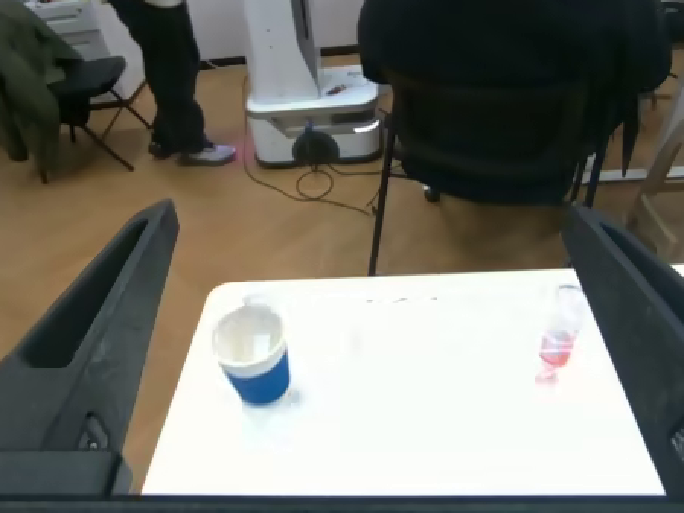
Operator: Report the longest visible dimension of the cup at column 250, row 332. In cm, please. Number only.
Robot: 10.2
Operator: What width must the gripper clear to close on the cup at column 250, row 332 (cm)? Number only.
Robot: 6.6
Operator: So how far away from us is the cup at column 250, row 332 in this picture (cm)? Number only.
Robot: 50.8
